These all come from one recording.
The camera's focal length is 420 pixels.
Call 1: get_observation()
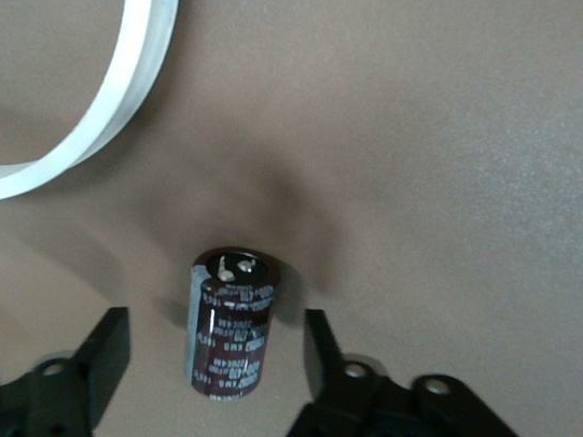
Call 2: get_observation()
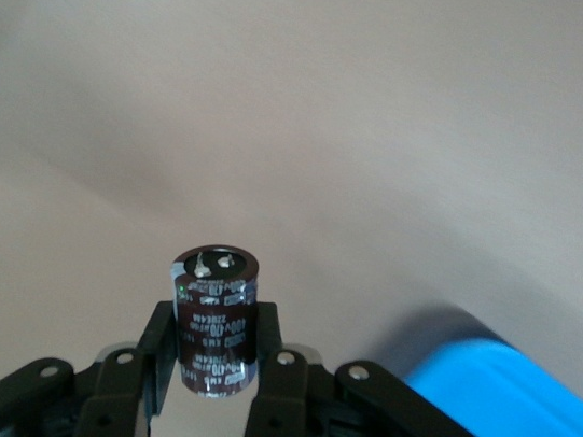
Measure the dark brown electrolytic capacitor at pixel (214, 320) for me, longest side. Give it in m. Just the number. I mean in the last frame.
0.052

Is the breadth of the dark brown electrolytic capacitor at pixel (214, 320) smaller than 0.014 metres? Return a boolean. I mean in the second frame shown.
False

